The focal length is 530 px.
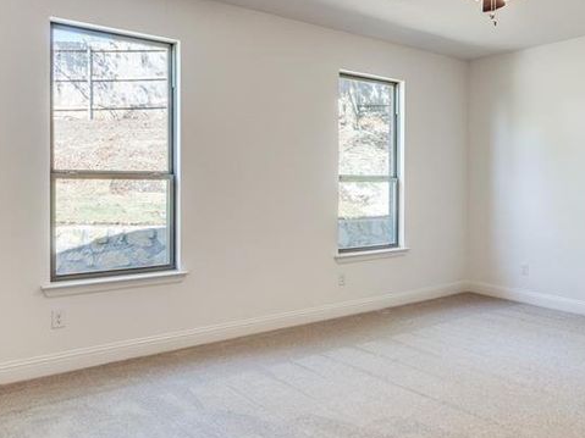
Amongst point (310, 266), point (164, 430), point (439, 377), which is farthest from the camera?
point (310, 266)

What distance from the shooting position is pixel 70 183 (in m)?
3.73

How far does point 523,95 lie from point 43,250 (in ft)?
15.1

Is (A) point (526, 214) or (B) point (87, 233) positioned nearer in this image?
(B) point (87, 233)

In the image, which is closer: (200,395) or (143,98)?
(200,395)

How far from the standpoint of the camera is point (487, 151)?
5714 millimetres

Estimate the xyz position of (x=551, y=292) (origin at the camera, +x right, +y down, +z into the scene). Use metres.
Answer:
(2.60, 0.73, 5.15)

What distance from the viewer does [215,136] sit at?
4.19m

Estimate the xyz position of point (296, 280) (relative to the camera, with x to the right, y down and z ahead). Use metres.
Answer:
(0.05, 0.52, 4.72)

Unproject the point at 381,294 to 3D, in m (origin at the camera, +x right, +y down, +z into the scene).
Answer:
(0.90, 0.74, 5.29)

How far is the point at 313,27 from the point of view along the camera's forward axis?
4.68 metres

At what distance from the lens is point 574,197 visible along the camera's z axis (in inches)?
193

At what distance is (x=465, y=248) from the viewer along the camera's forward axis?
6.00 meters

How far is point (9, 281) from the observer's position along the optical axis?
137 inches

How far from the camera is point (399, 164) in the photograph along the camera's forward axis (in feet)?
17.8

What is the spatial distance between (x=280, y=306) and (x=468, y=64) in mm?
3514

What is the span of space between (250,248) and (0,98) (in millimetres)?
2024

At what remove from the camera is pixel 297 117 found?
182 inches

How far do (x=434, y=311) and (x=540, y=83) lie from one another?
2.55m

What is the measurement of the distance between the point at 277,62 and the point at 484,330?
2.86 meters

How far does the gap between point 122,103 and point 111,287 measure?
1291mm

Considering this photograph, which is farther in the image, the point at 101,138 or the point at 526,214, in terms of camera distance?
the point at 526,214

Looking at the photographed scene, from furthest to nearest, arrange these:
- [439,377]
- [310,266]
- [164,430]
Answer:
[310,266], [439,377], [164,430]
